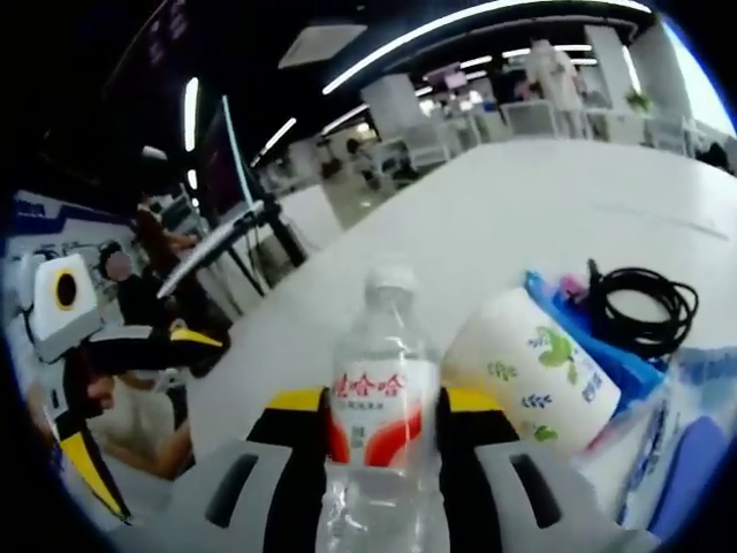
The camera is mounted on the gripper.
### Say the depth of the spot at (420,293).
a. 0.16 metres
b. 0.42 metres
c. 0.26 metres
c.

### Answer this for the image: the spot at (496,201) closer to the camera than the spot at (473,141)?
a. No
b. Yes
b.

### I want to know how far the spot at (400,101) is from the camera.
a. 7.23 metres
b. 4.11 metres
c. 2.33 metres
b.

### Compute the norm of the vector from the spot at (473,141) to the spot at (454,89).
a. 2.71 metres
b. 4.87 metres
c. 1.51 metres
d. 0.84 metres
d.

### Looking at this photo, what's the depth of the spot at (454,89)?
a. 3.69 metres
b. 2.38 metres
b.

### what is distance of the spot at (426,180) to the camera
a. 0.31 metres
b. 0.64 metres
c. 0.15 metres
b.

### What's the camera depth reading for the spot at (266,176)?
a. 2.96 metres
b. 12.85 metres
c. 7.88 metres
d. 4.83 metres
d.

